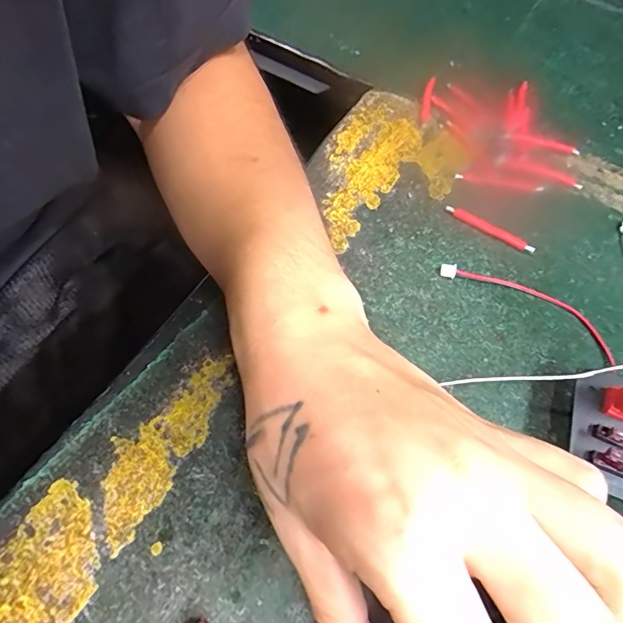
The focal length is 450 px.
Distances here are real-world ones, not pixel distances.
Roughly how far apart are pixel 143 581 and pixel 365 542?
0.406 ft

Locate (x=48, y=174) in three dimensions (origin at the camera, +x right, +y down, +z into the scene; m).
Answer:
(-0.149, -0.078, 0.257)

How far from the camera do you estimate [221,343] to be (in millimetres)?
241

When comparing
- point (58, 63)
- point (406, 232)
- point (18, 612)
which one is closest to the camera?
point (18, 612)

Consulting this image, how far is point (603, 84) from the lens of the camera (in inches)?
14.71

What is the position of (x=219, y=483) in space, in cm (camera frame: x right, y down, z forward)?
(-4.2, 7.9, 21.0)

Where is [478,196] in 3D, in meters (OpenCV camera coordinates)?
(0.113, -0.078, 0.300)

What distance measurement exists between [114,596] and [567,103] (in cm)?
44.7

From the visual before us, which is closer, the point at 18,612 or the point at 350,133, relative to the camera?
the point at 18,612

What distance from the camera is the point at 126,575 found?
0.19m

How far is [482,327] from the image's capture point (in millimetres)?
254

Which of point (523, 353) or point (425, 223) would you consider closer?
point (523, 353)

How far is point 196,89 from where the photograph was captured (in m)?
0.25

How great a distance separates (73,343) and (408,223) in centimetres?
25.2

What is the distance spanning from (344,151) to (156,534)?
0.25 metres

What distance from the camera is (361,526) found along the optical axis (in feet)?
0.39

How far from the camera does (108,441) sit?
0.21 m

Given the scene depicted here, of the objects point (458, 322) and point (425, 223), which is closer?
point (458, 322)

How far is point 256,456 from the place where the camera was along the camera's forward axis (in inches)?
6.07

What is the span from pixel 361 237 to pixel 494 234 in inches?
3.36

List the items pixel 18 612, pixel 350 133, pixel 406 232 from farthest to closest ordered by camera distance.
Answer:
pixel 350 133
pixel 406 232
pixel 18 612

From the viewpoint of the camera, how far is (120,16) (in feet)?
0.69

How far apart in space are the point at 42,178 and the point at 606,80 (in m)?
0.43
